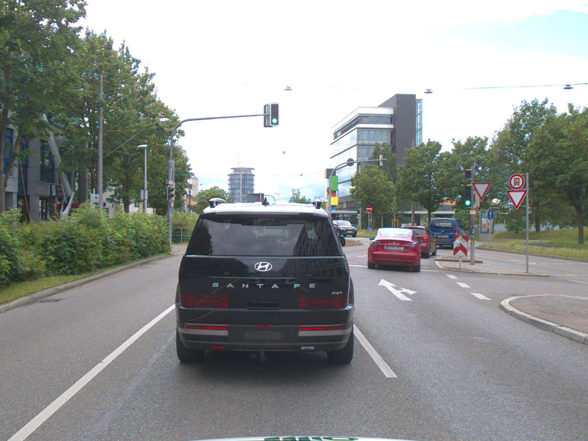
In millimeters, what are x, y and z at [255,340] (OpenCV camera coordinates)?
(-342, 1022, 5290)

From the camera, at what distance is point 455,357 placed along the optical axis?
690cm

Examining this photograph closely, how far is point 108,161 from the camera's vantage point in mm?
42853

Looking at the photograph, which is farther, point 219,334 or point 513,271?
point 513,271

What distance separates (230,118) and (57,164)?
59.1 ft

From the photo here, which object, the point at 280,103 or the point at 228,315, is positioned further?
the point at 280,103

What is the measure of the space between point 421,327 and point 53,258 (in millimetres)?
10055

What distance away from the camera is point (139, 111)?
46816 millimetres

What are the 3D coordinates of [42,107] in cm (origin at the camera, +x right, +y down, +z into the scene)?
(-1103, -474, 2575)

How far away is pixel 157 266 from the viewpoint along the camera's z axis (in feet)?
66.4

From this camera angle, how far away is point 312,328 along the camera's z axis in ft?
17.8

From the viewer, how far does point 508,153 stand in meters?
65.3

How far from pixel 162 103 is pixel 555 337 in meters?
53.3

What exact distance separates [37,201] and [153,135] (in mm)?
12019

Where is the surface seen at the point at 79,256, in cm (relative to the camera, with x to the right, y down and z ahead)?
(-581, 93, 1599)

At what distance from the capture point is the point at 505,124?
60.7 m

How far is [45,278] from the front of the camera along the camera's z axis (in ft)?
46.7

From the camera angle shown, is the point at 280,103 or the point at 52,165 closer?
the point at 280,103

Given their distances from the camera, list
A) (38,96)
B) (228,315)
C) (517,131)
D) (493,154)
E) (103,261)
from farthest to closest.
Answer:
(517,131) > (493,154) > (38,96) > (103,261) > (228,315)

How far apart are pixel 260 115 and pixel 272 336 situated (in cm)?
2194

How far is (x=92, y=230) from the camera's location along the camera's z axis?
53.1ft

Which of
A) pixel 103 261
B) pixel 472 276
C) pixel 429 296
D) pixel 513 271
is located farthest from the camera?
pixel 513 271

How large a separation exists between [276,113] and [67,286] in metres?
14.3
